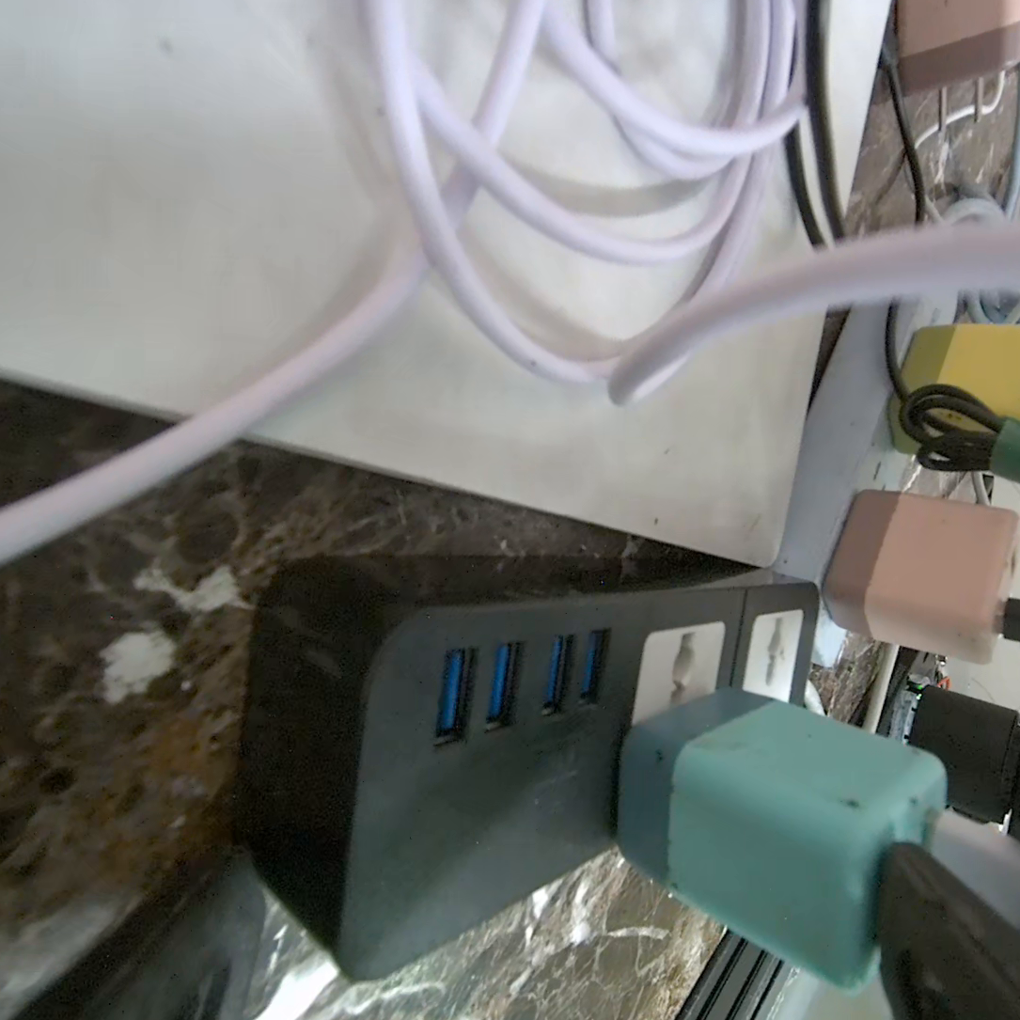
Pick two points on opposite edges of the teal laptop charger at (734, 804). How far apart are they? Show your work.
Real span: about 4.4 cm
Edge pixels: (621, 754), (878, 868)
Span in the image = sqrt((878 - 621)^2 + (868 - 754)^2) = 281 px
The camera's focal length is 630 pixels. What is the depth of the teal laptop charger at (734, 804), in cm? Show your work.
Depth = focal length * real span / span in the image = 630 * 4.4 / 281 = 9.9 cm
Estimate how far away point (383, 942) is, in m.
0.09
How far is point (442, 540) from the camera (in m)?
0.12
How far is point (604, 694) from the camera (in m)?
0.11
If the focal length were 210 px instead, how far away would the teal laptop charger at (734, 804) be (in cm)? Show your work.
Depth = focal length * real span / span in the image = 210 * 4.4 / 281 = 3.3 cm
